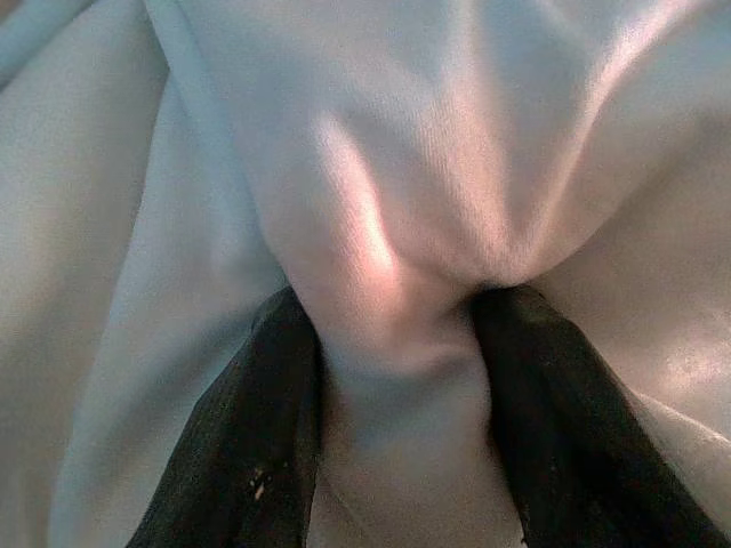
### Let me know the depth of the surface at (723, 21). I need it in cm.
7.0 cm

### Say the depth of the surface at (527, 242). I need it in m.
0.076 m

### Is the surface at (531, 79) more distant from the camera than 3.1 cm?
yes

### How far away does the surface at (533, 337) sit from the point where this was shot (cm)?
7.3 cm

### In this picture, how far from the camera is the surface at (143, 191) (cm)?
9.2 cm

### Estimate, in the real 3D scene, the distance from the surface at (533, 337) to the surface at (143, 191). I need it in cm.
7.8 cm

